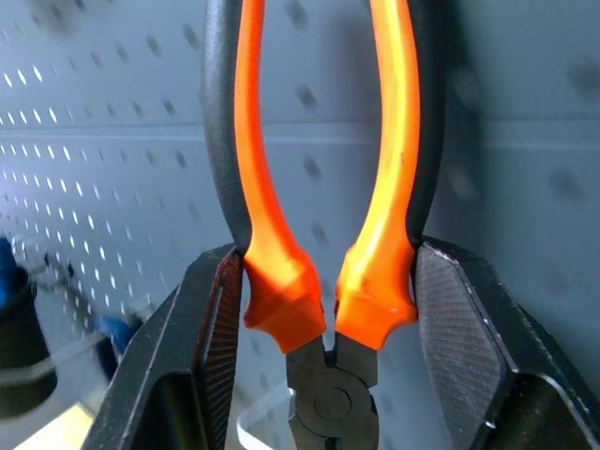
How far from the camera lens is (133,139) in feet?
0.636

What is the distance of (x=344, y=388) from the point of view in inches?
3.65

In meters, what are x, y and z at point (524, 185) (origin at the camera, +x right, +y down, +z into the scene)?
(0.055, -0.010, 0.099)

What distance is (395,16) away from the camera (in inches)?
2.97

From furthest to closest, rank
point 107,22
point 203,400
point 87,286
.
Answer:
point 87,286
point 107,22
point 203,400

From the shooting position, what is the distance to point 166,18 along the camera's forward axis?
148mm

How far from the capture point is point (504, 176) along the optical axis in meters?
0.100

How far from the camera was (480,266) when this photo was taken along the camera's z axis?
0.075 meters

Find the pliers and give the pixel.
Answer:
[280, 279]

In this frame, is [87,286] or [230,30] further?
[87,286]

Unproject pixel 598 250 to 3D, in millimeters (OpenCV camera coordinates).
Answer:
(72, 6, 96)

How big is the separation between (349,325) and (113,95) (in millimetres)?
168

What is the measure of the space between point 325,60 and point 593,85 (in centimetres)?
6.7

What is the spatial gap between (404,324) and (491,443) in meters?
0.029

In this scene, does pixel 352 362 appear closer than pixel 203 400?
No

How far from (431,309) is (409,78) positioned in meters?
0.047

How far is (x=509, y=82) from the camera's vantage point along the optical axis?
9.1 centimetres

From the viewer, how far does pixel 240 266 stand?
8.8cm
